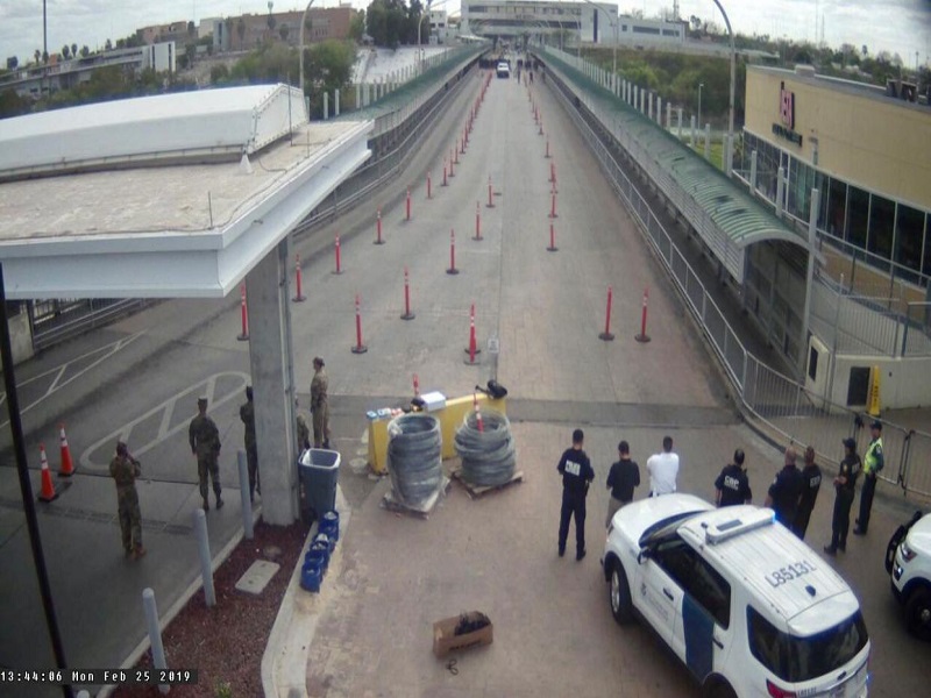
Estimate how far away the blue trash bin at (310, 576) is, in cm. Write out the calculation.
Endpoints: (314, 560), (314, 593)
Real span ~ 32.3 cm
Span in pixels = 593 - 560 = 33 px
Focal length ~ 980 px
Distance from the camera = focal length * real span / span in pixels = 980 * 32.3 / 33 = 959.2 cm
